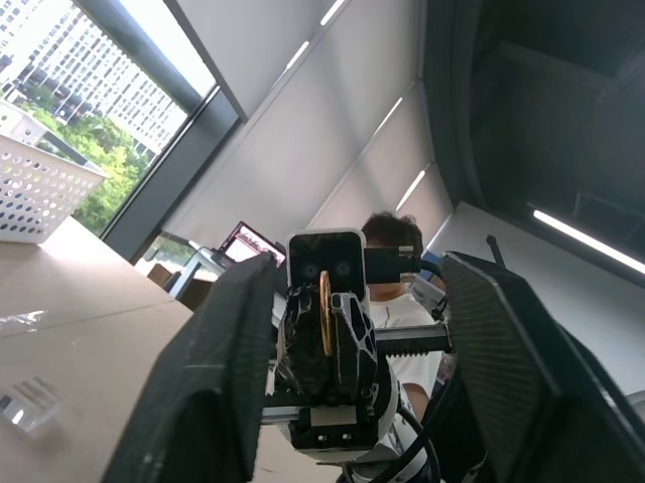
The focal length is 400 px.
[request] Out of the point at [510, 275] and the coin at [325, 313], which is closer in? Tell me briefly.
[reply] Looks like the point at [510, 275].
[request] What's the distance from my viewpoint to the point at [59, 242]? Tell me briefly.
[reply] About 53.8 centimetres from the camera.
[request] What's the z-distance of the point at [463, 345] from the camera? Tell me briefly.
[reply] Somewhere near 9.0 centimetres.
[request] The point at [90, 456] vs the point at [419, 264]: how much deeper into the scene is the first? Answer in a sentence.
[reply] The point at [90, 456] sits 4.0 centimetres further back.
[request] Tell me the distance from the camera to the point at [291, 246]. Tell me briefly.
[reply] About 21.8 centimetres from the camera.
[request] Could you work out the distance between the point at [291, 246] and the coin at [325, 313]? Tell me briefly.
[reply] 9.9 centimetres or so.
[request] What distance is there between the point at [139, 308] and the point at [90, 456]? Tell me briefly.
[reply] About 29.9 centimetres, straight-line.
